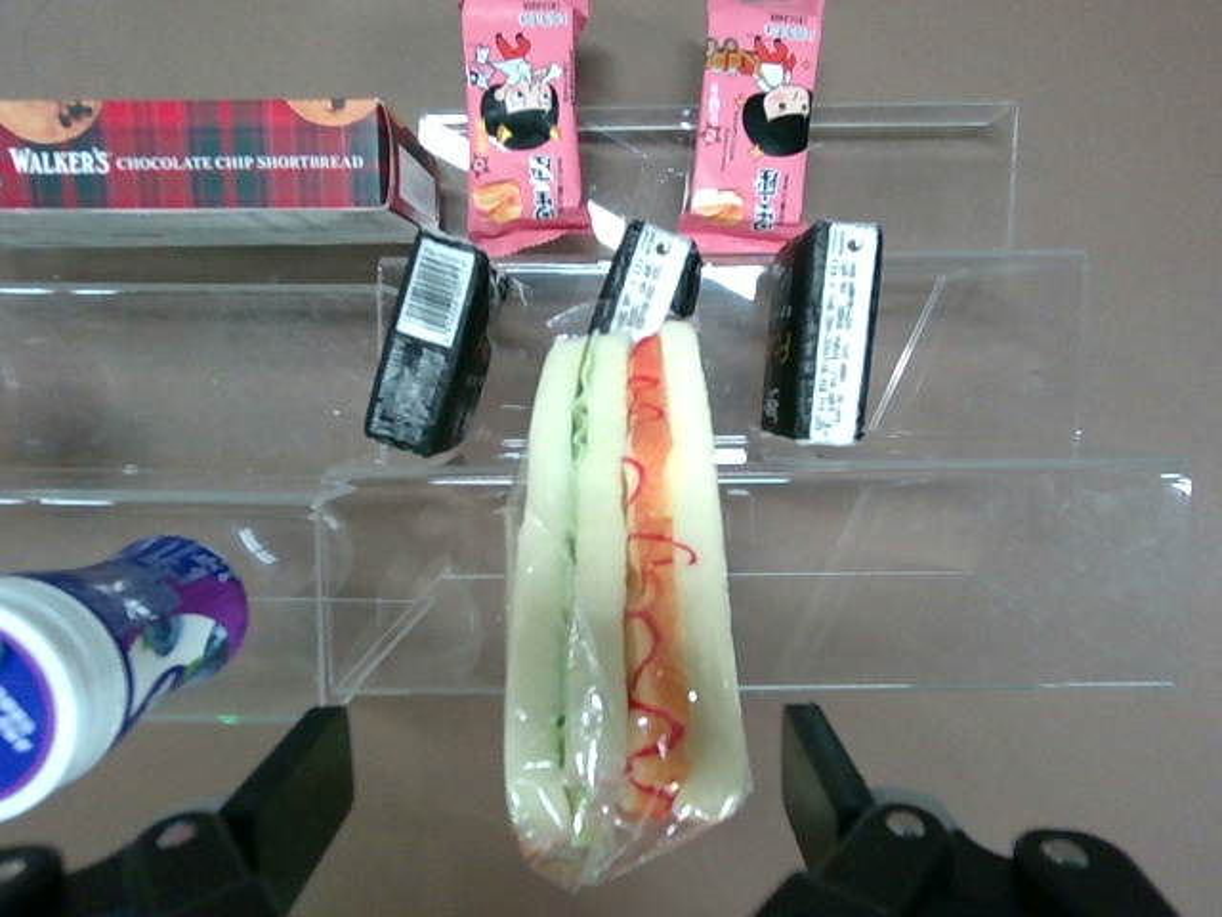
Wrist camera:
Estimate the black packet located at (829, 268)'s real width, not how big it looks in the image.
38 mm.
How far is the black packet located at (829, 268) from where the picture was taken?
243 mm.
